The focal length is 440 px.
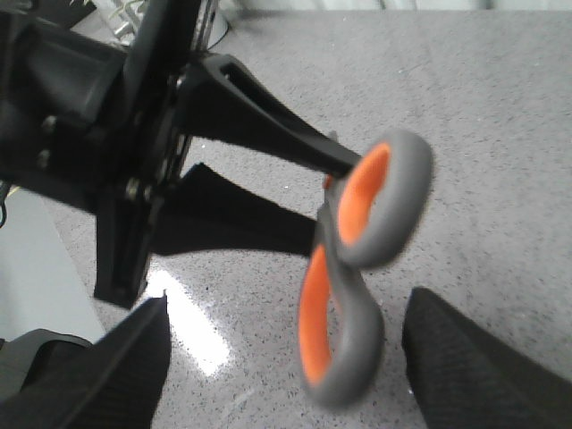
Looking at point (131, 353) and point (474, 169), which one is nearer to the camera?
point (131, 353)

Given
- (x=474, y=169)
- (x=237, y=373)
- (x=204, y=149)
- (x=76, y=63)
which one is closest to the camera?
(x=76, y=63)

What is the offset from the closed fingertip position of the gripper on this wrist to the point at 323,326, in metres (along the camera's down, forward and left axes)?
(0.006, 0.019, -0.010)

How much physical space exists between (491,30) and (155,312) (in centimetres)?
59.1

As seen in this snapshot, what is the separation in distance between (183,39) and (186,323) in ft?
1.14

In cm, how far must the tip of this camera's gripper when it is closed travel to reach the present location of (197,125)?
8.6

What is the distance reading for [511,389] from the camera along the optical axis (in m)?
0.07

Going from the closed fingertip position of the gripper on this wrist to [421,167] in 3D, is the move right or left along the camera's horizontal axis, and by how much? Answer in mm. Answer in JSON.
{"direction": "right", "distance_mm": 32}

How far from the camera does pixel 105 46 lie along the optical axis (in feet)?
0.51

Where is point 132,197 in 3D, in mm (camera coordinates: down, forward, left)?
(-3, 170, 61)

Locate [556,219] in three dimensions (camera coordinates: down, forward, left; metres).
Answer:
(0.011, 0.349, -0.211)

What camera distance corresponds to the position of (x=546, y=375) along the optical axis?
0.241 feet

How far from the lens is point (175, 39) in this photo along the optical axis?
15.8cm

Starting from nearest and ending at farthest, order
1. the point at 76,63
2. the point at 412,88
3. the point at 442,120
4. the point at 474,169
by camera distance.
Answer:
the point at 76,63
the point at 474,169
the point at 442,120
the point at 412,88

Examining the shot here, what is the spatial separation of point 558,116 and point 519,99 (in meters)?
0.05

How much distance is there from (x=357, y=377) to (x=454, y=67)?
51.9 centimetres

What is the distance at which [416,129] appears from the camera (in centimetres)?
49.7

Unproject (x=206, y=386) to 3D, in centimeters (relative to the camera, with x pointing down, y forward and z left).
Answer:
(15.9, 38.8, 7.3)

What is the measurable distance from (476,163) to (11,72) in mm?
390

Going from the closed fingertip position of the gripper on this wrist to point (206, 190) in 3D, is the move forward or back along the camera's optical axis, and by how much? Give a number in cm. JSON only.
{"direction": "forward", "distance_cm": 6.8}

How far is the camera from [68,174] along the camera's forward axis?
0.15 meters

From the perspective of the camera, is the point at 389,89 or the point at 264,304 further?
the point at 389,89

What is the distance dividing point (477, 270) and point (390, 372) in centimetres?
10.6

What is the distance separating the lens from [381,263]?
0.11 meters

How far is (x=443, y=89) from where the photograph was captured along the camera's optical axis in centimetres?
52.2

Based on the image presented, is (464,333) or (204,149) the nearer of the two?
(464,333)

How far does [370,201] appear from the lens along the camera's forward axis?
13.3 cm
